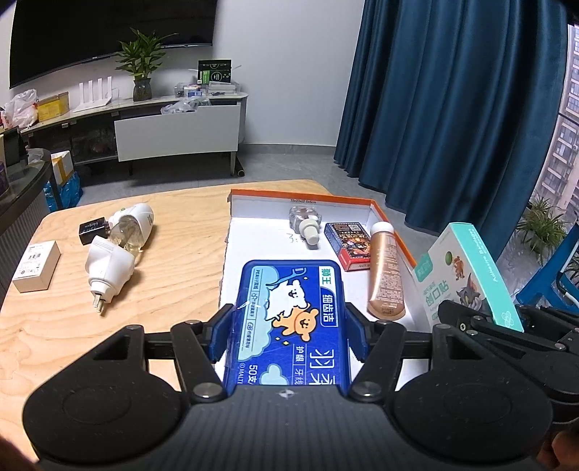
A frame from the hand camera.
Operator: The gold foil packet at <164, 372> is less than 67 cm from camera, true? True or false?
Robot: Not in the image.
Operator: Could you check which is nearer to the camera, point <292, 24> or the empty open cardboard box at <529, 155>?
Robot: Not found.
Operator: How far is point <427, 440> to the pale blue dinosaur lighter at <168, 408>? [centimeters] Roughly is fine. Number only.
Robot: Not visible.
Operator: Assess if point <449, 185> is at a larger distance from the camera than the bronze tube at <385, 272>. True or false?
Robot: True.
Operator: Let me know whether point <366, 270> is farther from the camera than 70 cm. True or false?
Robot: False.
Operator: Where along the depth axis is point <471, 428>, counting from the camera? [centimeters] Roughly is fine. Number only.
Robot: 4
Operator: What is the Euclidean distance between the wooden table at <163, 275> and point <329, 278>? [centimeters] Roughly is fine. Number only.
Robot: 24
